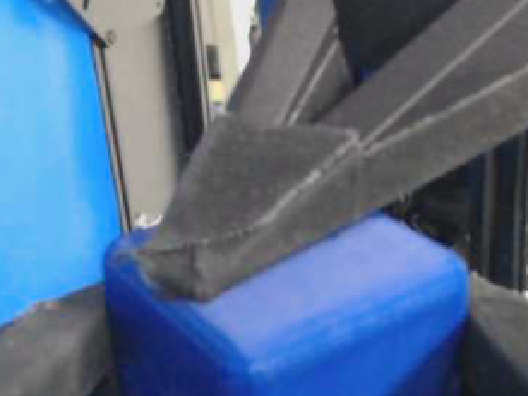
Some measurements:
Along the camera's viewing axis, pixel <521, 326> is 4.6 inches out.
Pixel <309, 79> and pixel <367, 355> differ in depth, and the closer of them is pixel <367, 355>.
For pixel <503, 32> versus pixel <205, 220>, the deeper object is pixel <503, 32>.
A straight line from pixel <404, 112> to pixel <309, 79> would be 0.9 inches long.
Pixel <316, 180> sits 5.1 inches from the camera.
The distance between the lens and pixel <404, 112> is 5.5 inches.
